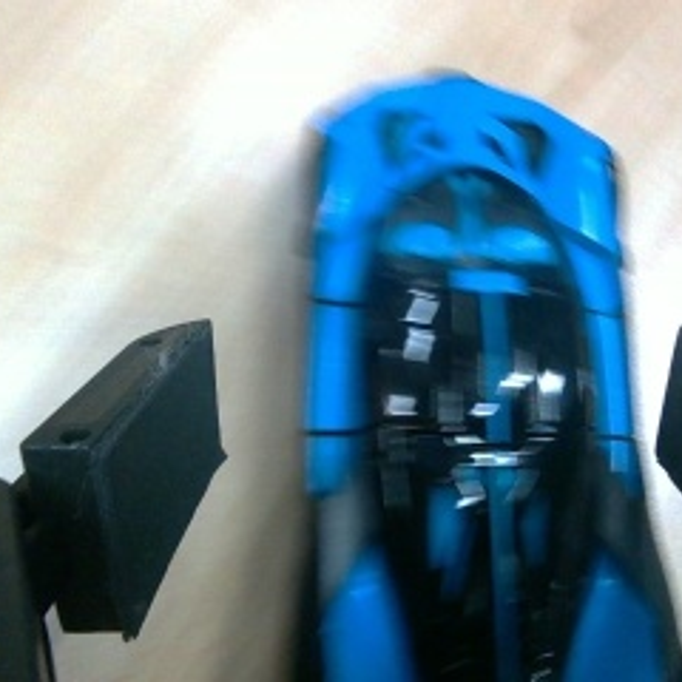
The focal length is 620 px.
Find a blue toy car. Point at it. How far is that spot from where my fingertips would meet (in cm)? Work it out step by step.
Where the fingertips would meet: at (436, 382), depth ≈ 11.4 cm
Blue toy car: at (490, 575), depth ≈ 8.6 cm
Forward = object depth − fingertip depth = 8.6 − 11.4 = -2.8 cm
Right of the fingertips ≈ 0.5 cm
Down from the fingertips ≈ 2.5 cm
Straight-line distance = √(forward² + right² + down²) = √((-2.8)² + 0.5² + 2.5²) = 3.8 cm
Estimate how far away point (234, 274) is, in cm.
14.4
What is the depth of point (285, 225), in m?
0.149
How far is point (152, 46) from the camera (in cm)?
16.0
